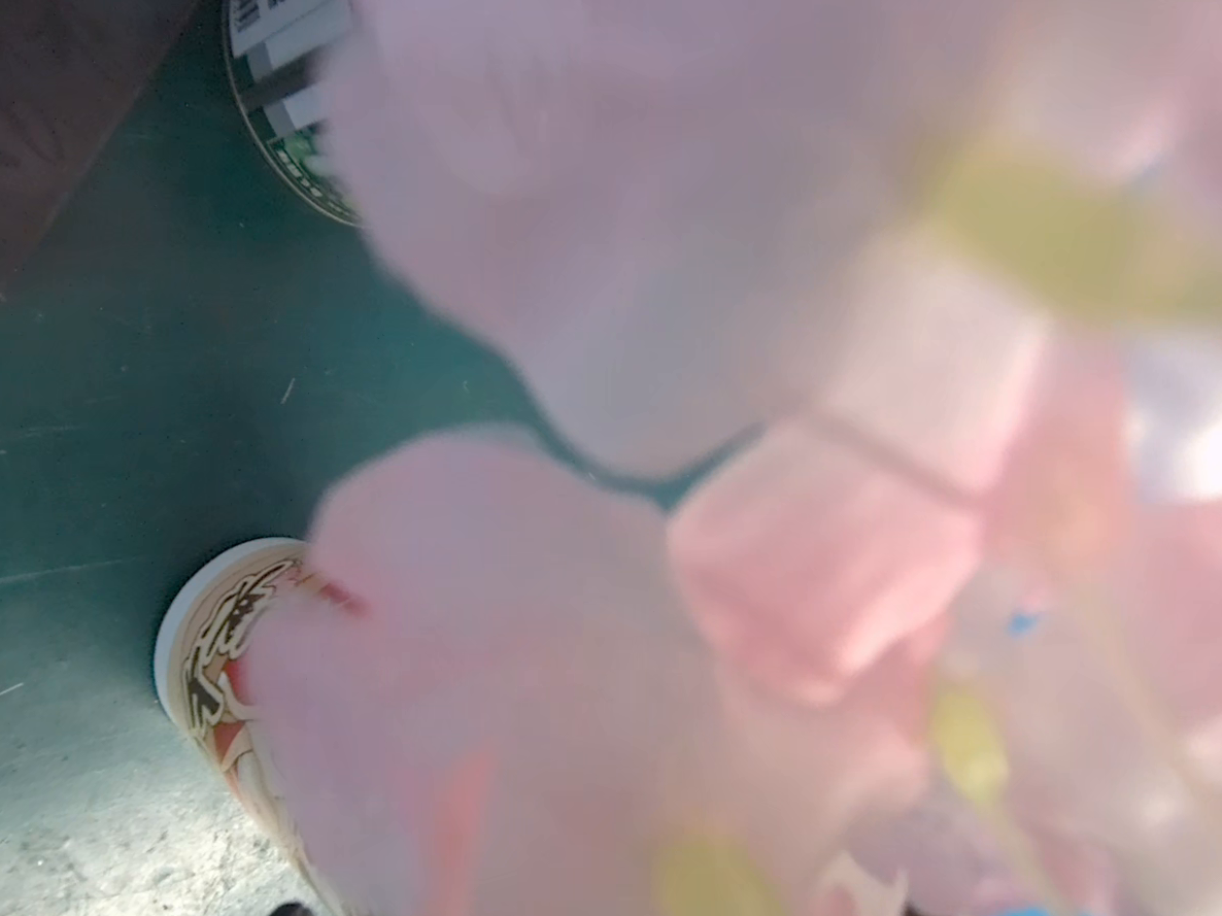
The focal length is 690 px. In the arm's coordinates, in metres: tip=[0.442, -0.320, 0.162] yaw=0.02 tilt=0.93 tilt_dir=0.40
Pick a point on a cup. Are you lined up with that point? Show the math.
Cup: at (221, 660)
Spot straight below the gripper: (228, 679)
Gap right in the picture ≈ 0.000 m
Gap up in the picture ≈ 0.004 m
Picture right, in the arm's axes = (cos(yaw), sin(yaw)) = (cos(0.02), sin(0.02)) = (1.000, 0.020)
Picture up, in the arm's axes = (-sin(yaw), cos(yaw)) = (-0.020, 1.000)
Move = gap right × picture right + gap up × picture up = 0.000 × (1.000, 0.020) + 0.004 × (-0.020, 1.000) = (0.000, 0.004) m
Target = tip + move = (0.442, -0.320) + (0.000, 0.004) = (0.442, -0.316) m
Distance to move = √(0.000² + 0.004²) = 0.004 m
Lined up (within 0.02 m)? 0.004 < 0.02, so yes
